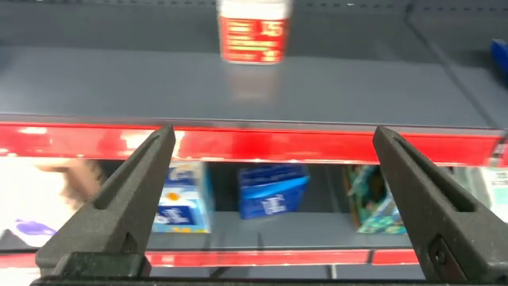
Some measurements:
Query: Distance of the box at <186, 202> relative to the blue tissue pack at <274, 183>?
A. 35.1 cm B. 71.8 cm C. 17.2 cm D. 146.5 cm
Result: C
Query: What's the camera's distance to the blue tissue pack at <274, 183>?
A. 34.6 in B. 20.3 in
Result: B
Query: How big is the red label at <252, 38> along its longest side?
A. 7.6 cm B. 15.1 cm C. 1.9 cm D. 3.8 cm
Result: A
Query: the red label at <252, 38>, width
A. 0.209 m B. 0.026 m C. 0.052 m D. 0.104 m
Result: C
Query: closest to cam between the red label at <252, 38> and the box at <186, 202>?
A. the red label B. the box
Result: A
